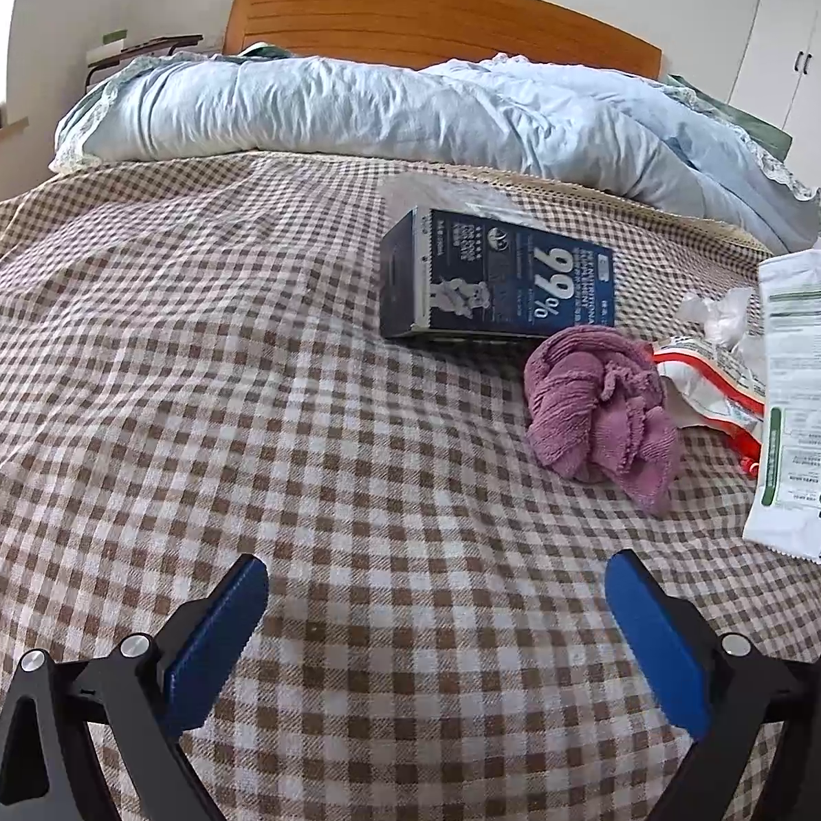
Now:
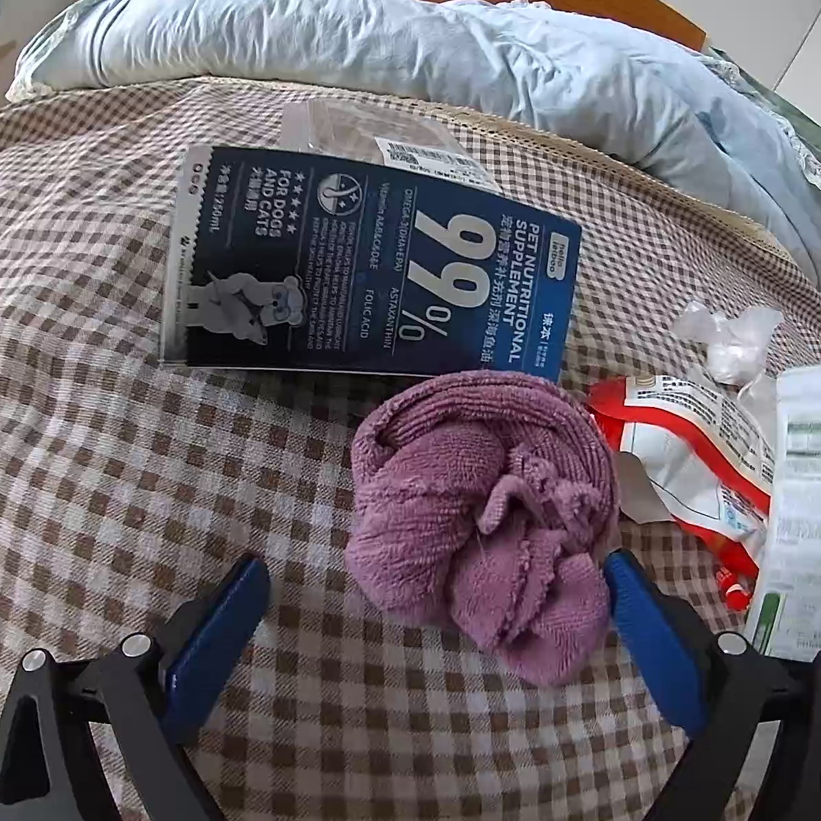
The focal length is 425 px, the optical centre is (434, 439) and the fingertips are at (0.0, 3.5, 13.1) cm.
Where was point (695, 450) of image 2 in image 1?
[704, 375]
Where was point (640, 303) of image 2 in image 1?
[649, 302]
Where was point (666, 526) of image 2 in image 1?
[698, 429]
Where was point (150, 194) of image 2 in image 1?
[294, 243]
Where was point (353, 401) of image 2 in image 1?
[497, 365]
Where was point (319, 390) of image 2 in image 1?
[476, 361]
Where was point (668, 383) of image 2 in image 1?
[679, 339]
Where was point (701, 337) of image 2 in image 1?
[697, 318]
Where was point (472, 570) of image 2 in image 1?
[603, 423]
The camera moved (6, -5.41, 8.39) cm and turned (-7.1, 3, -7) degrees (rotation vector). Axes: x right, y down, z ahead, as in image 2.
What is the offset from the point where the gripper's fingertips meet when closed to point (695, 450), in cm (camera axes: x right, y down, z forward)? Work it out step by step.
Match in image 1: (704, 375)
Lens distortion: too large to triangulate
Estimated depth ≈ 15.2 cm
Right of the camera ≈ 10.8 cm
Down from the camera ≈ 0.4 cm
From the fingertips = (right, down, depth) - fingertips = (10.8, 0.4, 15.2) - (0.0, 3.5, 13.1) = (10.8, -3.1, 2.1) cm
Would the fingertips close on that exact spot? no
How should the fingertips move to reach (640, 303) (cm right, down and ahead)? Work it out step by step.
Match in image 1: (649, 302)
Lens distortion: too large to triangulate
Estimated depth ≈ 26.9 cm
Right of the camera ≈ 14.8 cm
Down from the camera ≈ -9.8 cm
From the fingertips = (right, down, depth) - fingertips = (14.8, -9.8, 26.9) - (0.0, 3.5, 13.1) = (14.8, -13.3, 13.8) cm
Would the fingertips close on that exact spot? no
